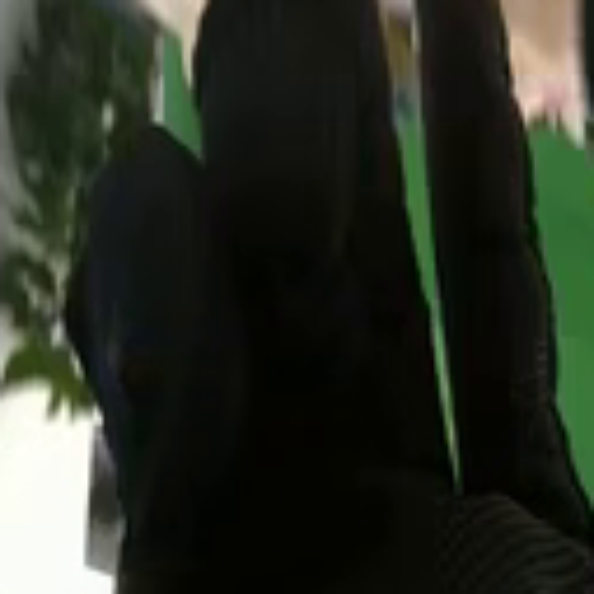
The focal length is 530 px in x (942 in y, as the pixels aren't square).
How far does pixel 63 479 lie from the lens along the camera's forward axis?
3.58 meters

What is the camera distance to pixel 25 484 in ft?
10.91

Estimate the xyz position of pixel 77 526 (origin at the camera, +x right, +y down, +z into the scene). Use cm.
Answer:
(-142.0, 83.4, 374.4)

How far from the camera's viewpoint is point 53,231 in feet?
9.99

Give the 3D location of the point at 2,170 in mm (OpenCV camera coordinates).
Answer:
(-1534, -383, 2962)

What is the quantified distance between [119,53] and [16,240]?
78.1 cm

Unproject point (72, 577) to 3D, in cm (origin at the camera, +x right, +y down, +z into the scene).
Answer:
(-145.4, 102.7, 377.2)

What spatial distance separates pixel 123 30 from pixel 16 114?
0.60 meters

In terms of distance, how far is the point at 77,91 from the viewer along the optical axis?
3.01 meters

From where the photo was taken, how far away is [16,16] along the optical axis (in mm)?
2932

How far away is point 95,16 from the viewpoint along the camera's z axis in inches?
119.18

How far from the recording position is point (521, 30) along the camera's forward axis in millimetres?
156

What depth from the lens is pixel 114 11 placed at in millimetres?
3038

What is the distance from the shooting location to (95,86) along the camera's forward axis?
303.3cm
